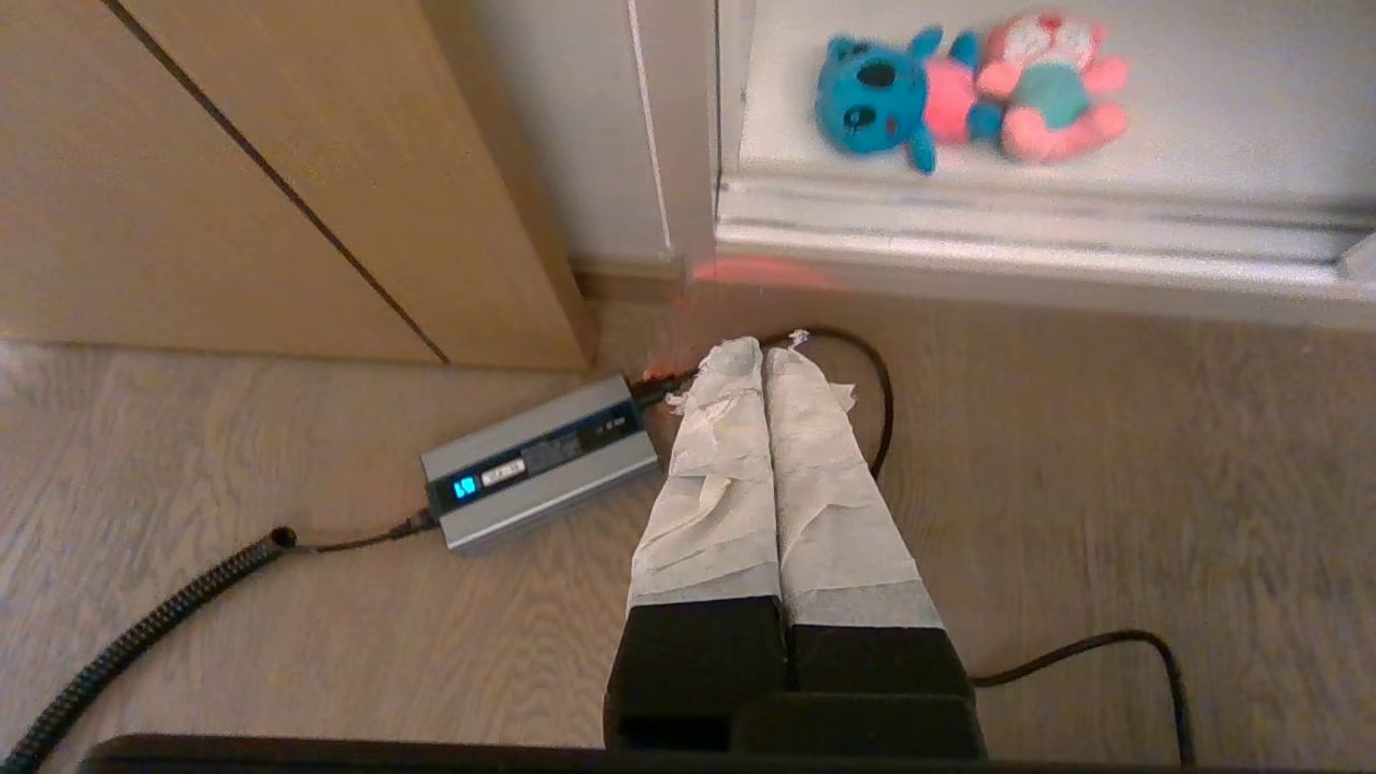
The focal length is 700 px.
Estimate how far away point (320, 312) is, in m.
0.646
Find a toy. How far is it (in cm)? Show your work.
Pixel: (1044, 73)
Edges: (1007, 103), (1114, 57)
Apparent size = sqrt((1114 - 1007)^2 + (103 - 57)^2) = 116 px
True size: about 11.5 cm
Depth = focal length * true size / apparent size = 700 * 11.5 / 116 = 69.4 cm
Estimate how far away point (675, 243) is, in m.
0.714
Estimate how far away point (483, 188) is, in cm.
46.1
